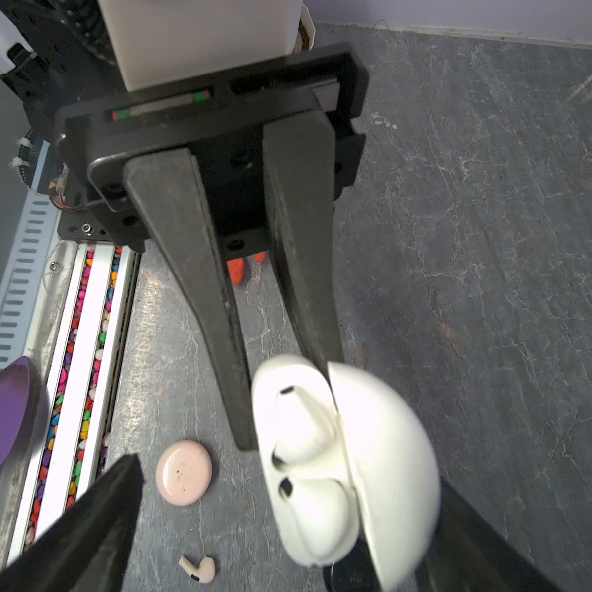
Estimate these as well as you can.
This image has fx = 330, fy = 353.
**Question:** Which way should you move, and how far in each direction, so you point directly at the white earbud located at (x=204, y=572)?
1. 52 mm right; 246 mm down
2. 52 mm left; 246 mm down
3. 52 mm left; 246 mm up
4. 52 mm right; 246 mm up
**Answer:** 2.

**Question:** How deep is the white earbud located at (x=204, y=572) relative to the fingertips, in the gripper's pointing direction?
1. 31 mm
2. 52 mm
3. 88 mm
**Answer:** 3.

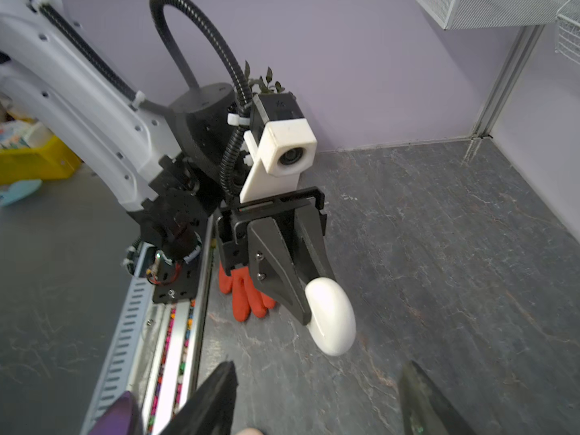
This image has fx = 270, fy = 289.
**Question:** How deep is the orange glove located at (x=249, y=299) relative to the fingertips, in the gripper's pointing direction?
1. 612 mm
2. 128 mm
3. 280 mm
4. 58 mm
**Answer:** 3.

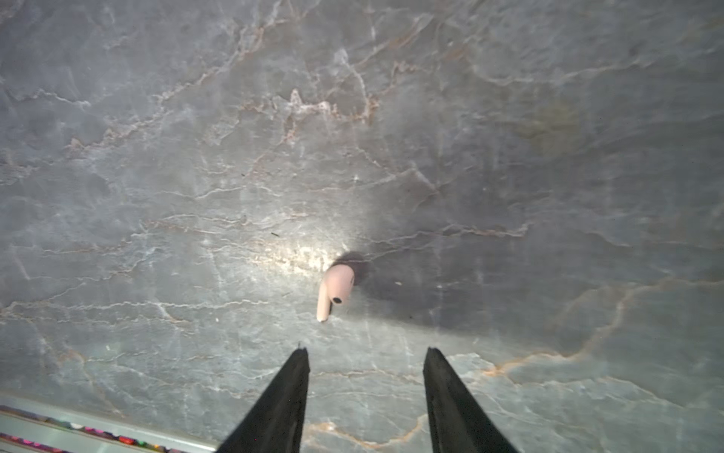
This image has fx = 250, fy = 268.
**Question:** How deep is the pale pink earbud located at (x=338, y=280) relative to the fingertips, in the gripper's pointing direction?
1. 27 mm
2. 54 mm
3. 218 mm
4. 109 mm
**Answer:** 1.

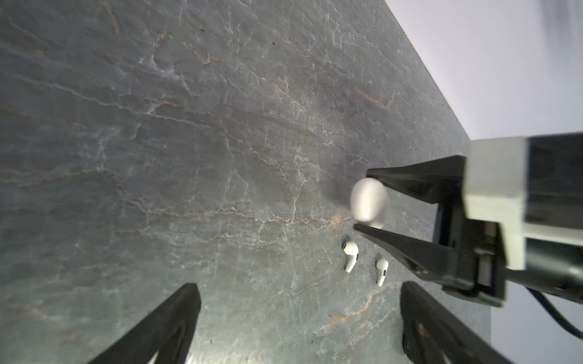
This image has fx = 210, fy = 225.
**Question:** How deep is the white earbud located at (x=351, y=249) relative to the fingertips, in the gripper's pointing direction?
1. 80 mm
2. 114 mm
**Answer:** 2.

